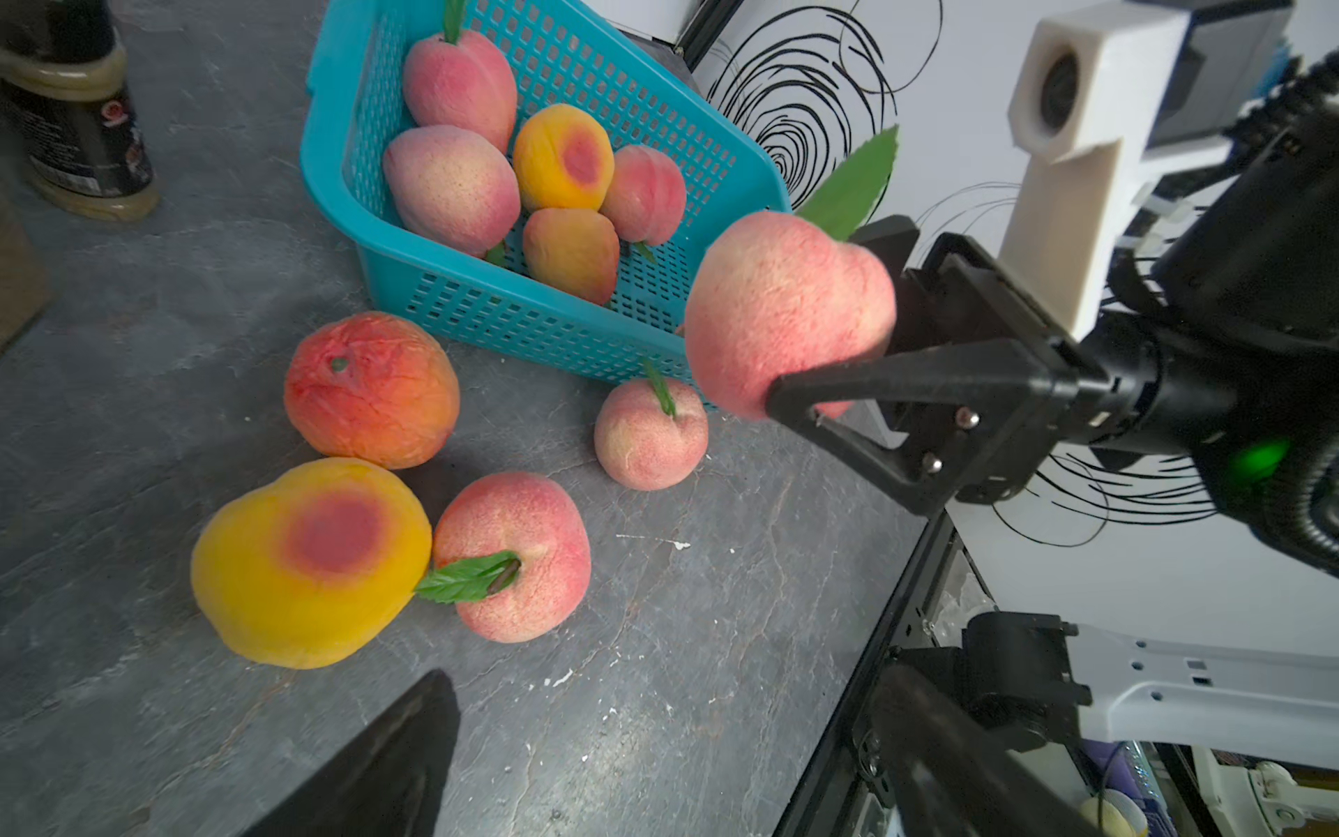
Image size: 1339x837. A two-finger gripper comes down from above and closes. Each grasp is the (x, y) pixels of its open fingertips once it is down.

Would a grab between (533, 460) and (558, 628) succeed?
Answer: No

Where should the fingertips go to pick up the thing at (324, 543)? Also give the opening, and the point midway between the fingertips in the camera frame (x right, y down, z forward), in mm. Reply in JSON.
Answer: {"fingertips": [[414, 647], [425, 477]], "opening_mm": 72, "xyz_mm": [-113, 58, 216]}

